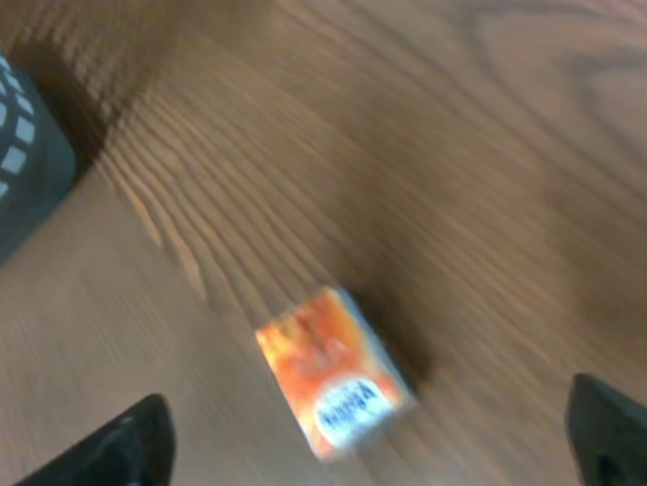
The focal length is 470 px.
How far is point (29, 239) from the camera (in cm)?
38.0
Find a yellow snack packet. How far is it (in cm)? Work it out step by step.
Position in the image: (338, 378)
Opposite edges: (296, 308), (368, 433)
Size in the image = sqrt((368 - 296)**2 + (433 - 308)**2) = 144 px
Actual size ~ 7.2 cm
Distance from the camera = focal length * actual size / size in the image = 470 * 7.2 / 144 = 23.5 cm
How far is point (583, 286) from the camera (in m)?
0.23
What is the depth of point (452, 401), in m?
0.23
